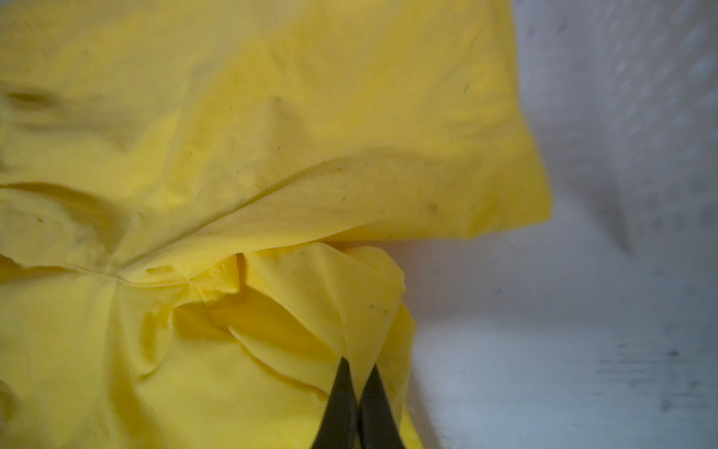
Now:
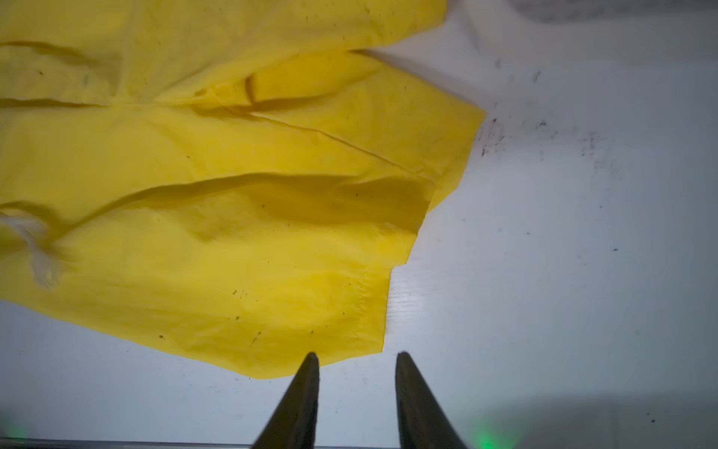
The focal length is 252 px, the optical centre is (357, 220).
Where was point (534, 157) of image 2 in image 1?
out of view
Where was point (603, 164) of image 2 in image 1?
out of view
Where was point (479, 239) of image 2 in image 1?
out of view
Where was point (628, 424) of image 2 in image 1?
out of view
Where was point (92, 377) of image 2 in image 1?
out of view
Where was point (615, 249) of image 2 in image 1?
out of view
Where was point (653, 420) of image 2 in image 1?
out of view
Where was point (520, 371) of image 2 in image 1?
out of view
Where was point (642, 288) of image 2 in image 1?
out of view
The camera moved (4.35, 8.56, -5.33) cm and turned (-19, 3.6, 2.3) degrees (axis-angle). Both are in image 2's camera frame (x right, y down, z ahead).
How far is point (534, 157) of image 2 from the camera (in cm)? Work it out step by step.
In image 1: out of view, so can't triangulate
Estimated depth ~ 20.3 cm
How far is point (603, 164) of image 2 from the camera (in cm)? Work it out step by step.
In image 1: out of view, so can't triangulate
Estimated depth ~ 19.7 cm
